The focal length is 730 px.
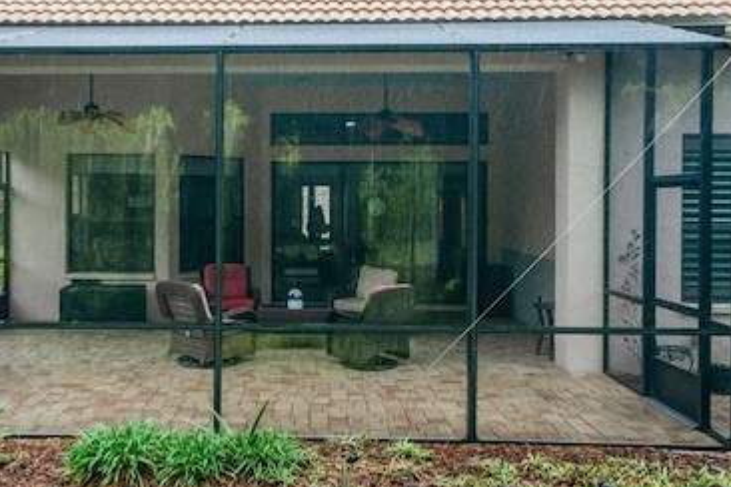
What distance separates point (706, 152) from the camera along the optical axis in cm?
607

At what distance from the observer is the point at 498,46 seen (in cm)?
571

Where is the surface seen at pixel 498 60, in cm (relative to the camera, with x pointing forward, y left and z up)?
(674, -119, 167)

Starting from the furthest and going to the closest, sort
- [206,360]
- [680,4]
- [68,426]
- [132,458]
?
[680,4], [206,360], [68,426], [132,458]

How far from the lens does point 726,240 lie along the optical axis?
20.5 feet

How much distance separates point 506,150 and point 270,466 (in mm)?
3642

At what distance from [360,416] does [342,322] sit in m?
0.89

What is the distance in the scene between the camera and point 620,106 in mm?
7044

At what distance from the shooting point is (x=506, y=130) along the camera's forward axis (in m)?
6.85

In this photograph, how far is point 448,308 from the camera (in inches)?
242

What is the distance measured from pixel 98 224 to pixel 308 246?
205 centimetres

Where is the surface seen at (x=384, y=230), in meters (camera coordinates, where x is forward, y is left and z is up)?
(6.67, -0.16, 0.12)

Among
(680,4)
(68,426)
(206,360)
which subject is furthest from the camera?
(680,4)

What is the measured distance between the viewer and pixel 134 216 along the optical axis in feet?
22.6

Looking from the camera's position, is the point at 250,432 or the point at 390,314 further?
the point at 390,314

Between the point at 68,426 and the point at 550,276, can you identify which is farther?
the point at 550,276

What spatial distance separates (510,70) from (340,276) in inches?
96.6

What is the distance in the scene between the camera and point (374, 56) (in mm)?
6477

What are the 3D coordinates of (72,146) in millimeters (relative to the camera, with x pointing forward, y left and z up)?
(6956, 2904, 960)

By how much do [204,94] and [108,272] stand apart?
75.6 inches

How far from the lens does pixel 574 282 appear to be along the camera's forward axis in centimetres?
703

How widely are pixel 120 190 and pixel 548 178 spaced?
4179 mm

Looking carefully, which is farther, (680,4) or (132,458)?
(680,4)
